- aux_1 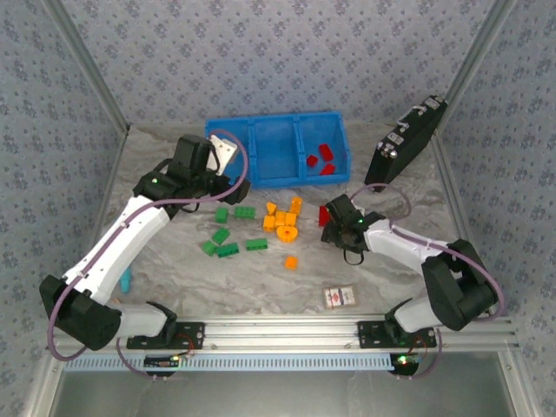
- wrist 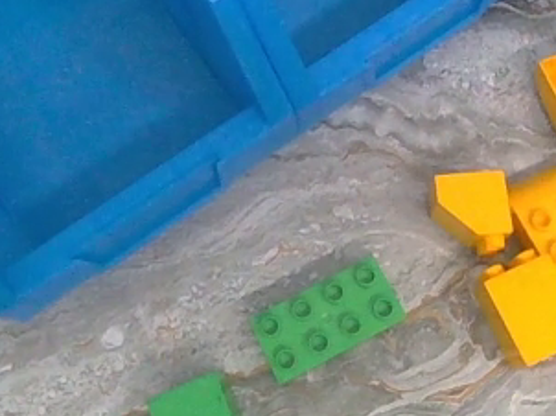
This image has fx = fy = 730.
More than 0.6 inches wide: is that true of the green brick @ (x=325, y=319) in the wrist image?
yes
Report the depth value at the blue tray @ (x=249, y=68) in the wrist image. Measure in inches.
Roughly 11.6 inches from the viewpoint.
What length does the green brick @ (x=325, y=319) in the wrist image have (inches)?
It's about 2.5 inches long.
